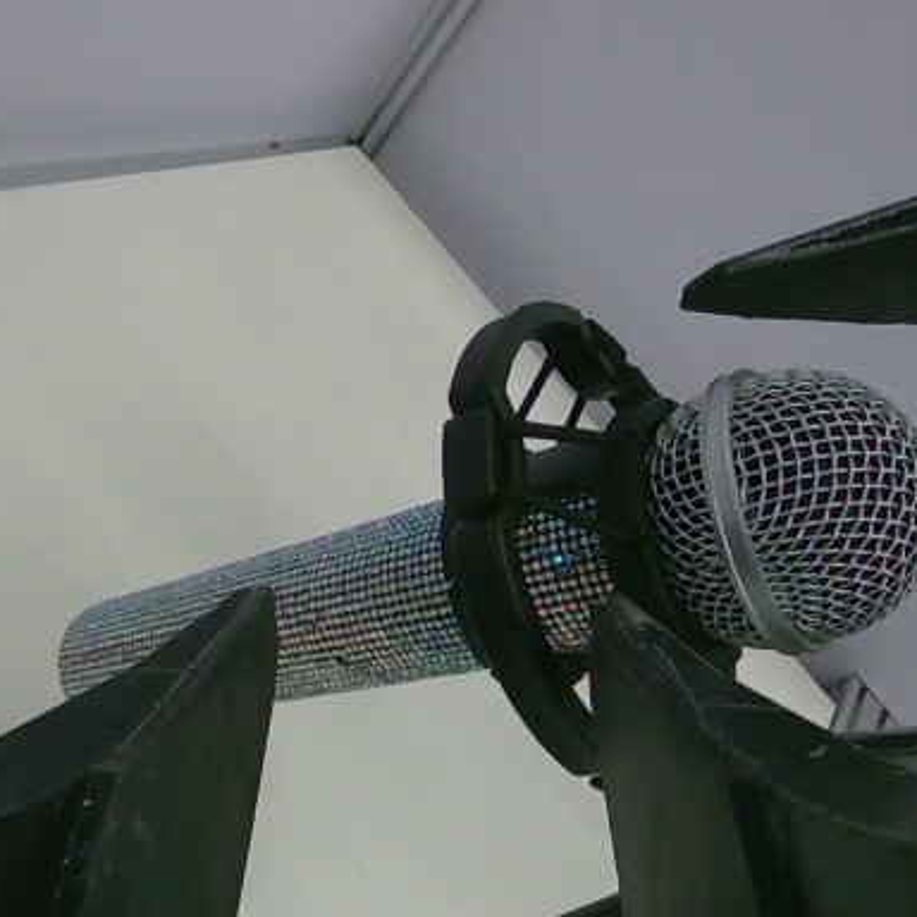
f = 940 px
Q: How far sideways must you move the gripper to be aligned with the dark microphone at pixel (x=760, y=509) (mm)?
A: Right 55 millimeters
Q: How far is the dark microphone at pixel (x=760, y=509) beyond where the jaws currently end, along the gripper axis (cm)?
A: 1.6 centimeters
